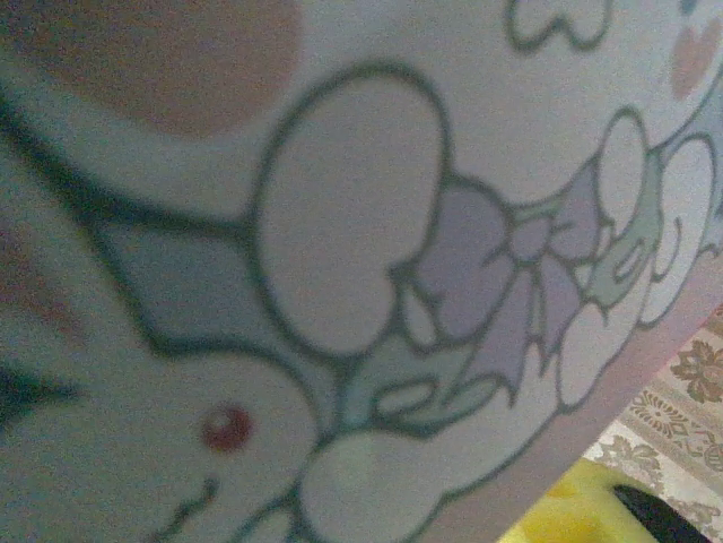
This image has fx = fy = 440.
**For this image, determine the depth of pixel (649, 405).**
499 millimeters

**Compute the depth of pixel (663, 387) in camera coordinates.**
493 millimeters

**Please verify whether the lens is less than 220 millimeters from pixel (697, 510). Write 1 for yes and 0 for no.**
0

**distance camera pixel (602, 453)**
522 millimeters

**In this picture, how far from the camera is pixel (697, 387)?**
476 millimeters

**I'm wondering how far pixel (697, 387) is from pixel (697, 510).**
129 millimeters

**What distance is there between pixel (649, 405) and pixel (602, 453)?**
79 millimeters

